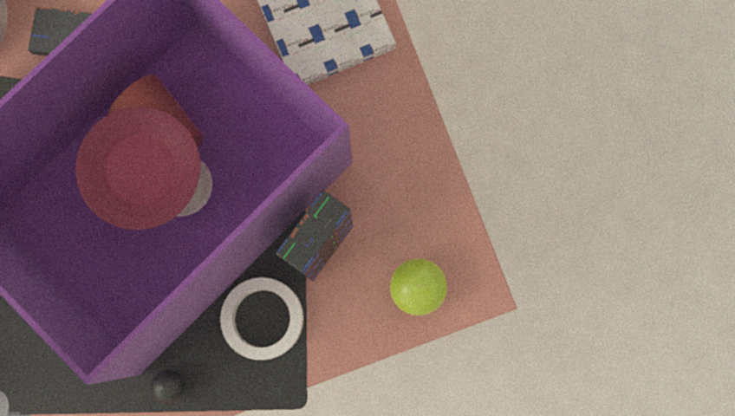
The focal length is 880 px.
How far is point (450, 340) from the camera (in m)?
1.898
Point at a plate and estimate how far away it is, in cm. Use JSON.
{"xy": [138, 168], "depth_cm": 110.4}
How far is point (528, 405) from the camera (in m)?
1.879
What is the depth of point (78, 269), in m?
1.181
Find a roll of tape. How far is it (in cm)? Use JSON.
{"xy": [232, 308], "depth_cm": 115.2}
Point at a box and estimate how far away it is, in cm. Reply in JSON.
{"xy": [316, 236], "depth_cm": 100.9}
